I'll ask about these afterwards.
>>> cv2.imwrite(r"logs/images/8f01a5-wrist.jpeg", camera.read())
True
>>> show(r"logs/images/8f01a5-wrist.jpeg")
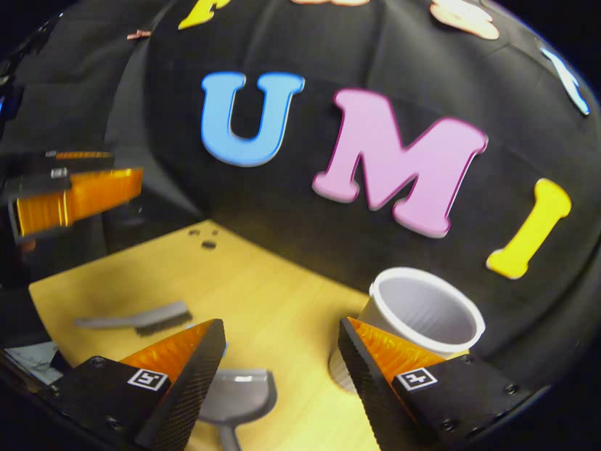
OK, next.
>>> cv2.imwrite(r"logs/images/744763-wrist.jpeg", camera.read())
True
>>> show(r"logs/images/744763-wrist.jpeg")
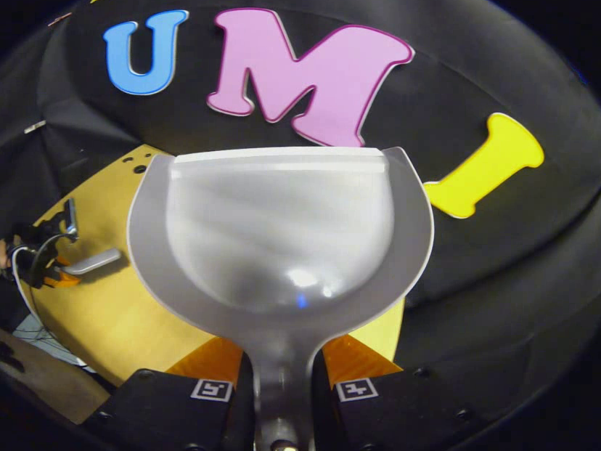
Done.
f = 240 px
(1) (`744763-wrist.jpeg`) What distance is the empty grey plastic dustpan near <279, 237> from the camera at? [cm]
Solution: Close to 16.5 cm.
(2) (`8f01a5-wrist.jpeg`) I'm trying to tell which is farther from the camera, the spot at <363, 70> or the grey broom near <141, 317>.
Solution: That's the spot at <363, 70>.
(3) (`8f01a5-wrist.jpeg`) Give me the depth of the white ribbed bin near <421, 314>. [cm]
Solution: Around 40.5 cm.
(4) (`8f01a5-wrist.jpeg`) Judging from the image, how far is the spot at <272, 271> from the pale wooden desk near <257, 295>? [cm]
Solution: Approximately 14.2 cm.
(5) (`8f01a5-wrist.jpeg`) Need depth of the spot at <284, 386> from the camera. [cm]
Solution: The spot at <284, 386> sits about 35.7 cm away.
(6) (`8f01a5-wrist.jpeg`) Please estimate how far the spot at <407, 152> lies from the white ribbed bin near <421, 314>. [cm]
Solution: It comes to 39.4 cm.
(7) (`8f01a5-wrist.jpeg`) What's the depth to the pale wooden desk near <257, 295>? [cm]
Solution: Approximately 61.7 cm.
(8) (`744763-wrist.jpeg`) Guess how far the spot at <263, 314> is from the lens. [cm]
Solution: Around 14.3 cm.
